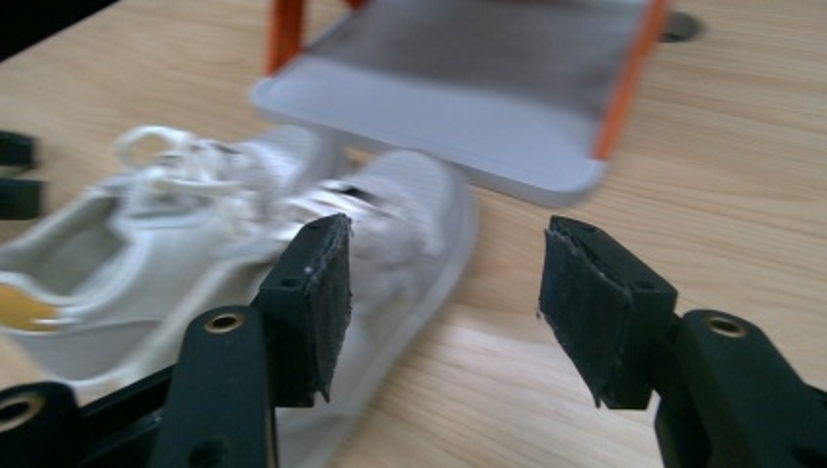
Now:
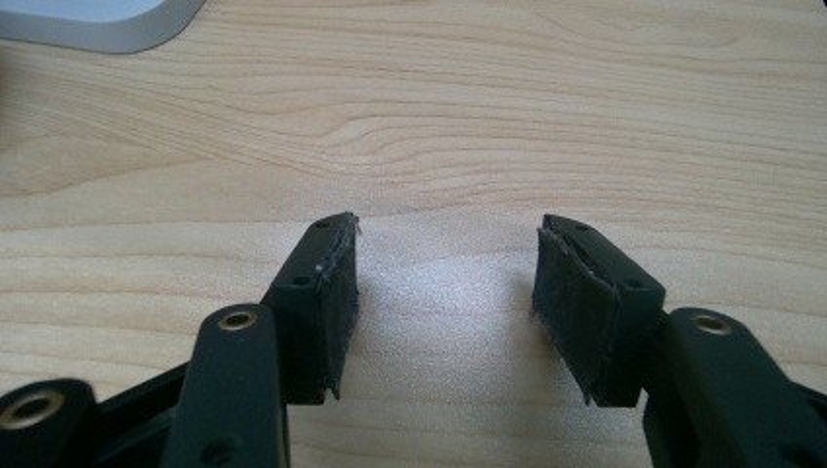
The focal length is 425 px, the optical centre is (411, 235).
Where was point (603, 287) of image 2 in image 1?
on the gripper
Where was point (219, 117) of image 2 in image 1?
hidden
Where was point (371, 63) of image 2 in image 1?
[760, 252]
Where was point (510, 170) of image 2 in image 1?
out of view
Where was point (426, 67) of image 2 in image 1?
[815, 265]
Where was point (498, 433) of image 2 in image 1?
out of view
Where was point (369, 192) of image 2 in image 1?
hidden
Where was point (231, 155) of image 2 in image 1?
hidden
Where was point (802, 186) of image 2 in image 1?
out of view
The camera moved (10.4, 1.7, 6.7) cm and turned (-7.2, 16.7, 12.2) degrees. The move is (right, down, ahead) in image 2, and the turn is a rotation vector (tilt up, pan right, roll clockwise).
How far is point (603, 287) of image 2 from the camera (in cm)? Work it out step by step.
Match in image 1: it moves with the camera, so can't triangulate
Depth by eye ≈ 6.7 cm
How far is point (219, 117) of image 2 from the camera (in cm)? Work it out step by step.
Match in image 1: hidden, so can't triangulate
Depth by eye ≈ 13.8 cm
